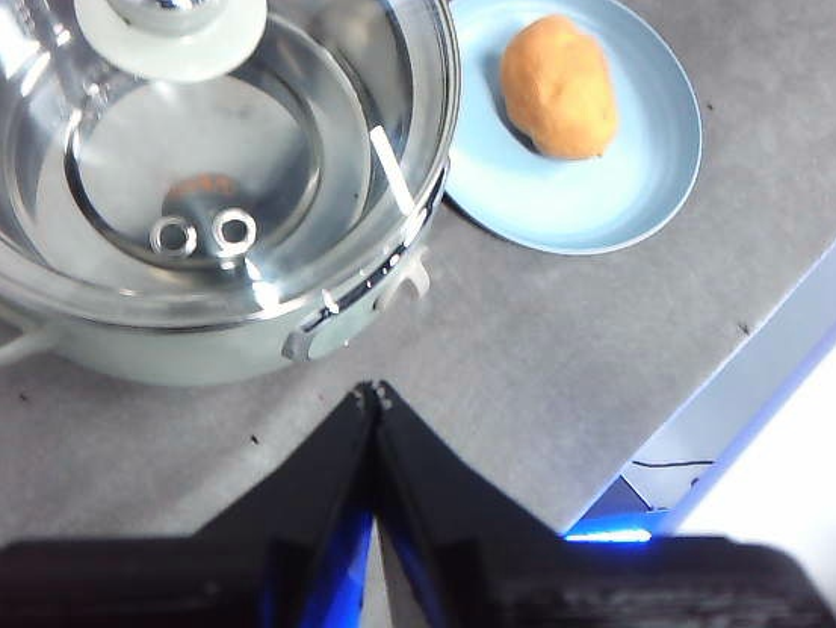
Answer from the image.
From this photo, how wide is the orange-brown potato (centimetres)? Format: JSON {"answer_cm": 6.5}
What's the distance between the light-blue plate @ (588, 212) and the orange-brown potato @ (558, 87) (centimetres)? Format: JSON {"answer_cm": 8.6}
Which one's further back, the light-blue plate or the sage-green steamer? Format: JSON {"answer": "light-blue plate"}
